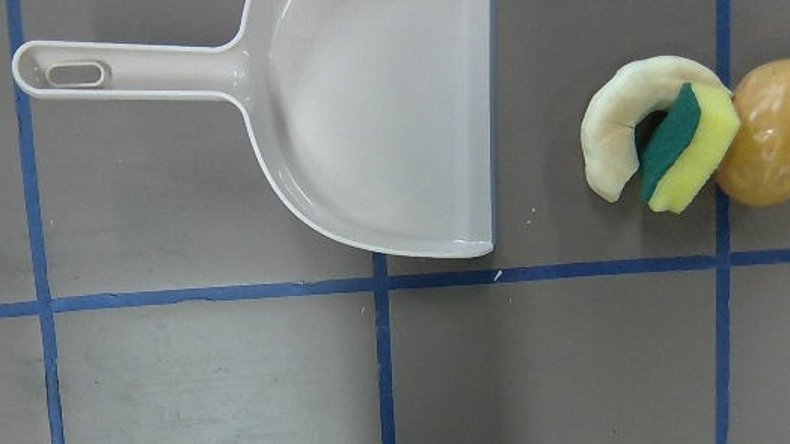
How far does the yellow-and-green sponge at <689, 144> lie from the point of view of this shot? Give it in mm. 424 millimeters
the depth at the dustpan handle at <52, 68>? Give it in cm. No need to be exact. 40 centimeters
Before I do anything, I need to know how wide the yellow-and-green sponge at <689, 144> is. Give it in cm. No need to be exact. 4 centimeters
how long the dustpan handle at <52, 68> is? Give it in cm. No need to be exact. 13 centimeters
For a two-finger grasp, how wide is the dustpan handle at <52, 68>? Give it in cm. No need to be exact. 3 centimeters
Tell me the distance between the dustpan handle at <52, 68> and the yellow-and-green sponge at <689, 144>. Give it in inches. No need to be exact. 15 inches
